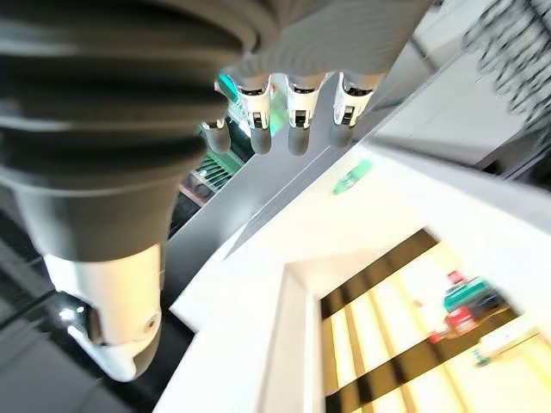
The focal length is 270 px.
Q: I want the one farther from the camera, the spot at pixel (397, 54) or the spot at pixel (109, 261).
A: The spot at pixel (397, 54)
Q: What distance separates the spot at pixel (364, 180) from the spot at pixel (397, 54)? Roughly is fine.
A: 30 inches
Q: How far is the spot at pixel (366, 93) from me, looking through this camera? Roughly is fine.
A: 5 inches
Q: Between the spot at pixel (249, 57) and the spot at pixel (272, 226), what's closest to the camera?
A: The spot at pixel (249, 57)
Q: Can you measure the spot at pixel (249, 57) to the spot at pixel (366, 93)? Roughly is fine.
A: 3 inches
